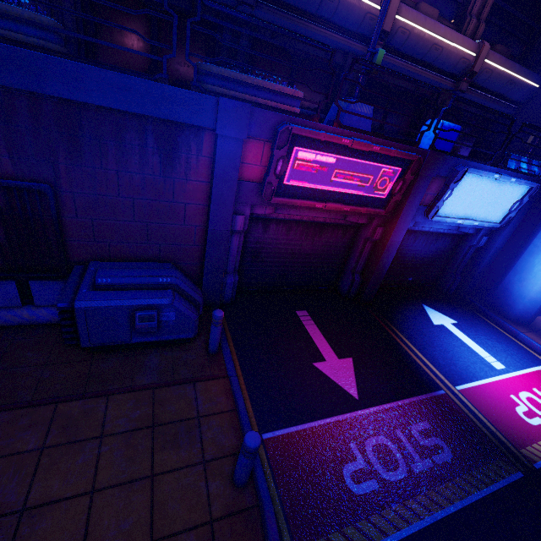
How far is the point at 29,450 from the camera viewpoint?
12.1ft

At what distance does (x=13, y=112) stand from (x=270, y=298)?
663 centimetres

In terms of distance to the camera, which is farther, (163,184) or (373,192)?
(373,192)

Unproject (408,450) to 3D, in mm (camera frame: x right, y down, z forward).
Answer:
(2577, 3349, 5043)

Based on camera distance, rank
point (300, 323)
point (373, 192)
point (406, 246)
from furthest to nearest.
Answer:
point (406, 246) > point (300, 323) > point (373, 192)

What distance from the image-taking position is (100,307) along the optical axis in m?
4.63

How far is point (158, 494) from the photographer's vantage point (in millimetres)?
3586

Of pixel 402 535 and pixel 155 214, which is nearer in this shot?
pixel 402 535

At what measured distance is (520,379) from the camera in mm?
7492

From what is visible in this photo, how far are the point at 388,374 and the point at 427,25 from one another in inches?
496

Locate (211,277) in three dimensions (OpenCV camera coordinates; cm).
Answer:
(-145, 18, 668)

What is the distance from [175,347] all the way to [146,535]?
298cm

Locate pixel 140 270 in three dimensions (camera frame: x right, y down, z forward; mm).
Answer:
(-2560, 8, 5336)

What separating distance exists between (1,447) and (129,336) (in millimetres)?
2109

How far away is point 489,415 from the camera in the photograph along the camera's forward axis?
6.16 metres

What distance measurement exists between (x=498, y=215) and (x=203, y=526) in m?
11.3

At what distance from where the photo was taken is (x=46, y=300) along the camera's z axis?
211 inches

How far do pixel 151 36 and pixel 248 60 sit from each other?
10.7 feet

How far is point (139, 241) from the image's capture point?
5.92 metres

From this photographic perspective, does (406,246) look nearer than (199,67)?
No

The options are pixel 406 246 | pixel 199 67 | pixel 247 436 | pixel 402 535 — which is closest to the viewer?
pixel 247 436

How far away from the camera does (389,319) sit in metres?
8.71

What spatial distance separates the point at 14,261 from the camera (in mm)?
4914
